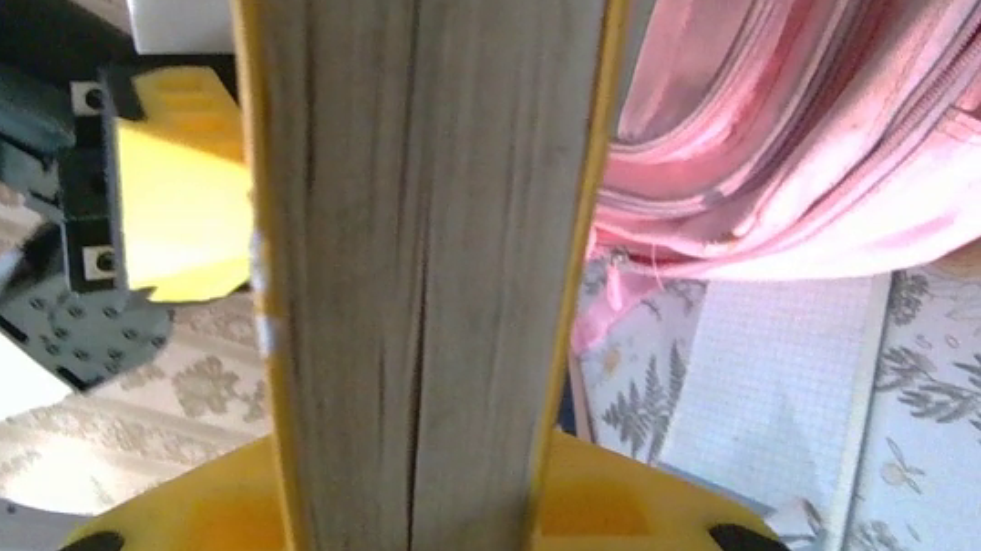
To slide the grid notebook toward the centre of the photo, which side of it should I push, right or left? right
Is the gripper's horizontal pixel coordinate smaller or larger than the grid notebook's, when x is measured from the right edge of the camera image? larger
